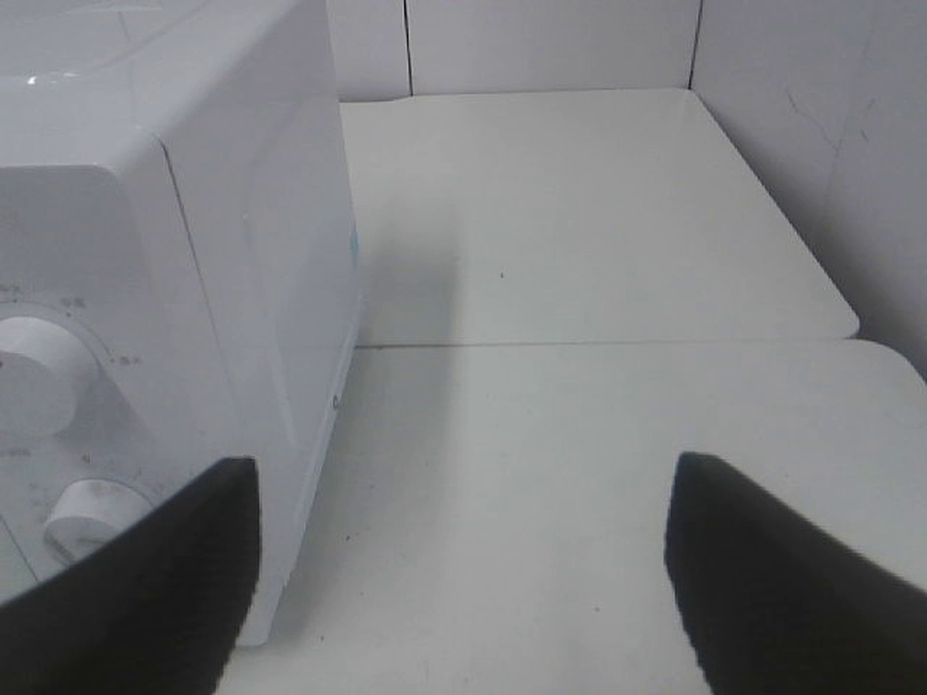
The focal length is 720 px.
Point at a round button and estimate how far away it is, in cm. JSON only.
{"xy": [49, 368], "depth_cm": 23.0}
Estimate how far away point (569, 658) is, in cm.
34.6
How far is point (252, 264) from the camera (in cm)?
31.8
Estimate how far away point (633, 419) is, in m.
0.483
